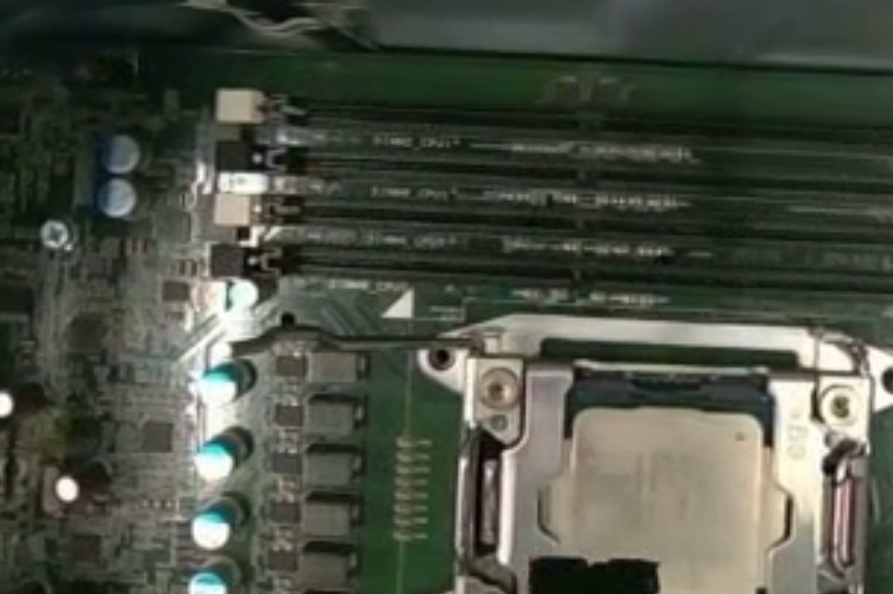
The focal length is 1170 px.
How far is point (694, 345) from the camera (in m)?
0.24
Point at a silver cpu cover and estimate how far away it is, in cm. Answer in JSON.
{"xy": [700, 448], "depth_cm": 23.4}
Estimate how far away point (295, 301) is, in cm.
24.3
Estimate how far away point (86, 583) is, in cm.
24.3
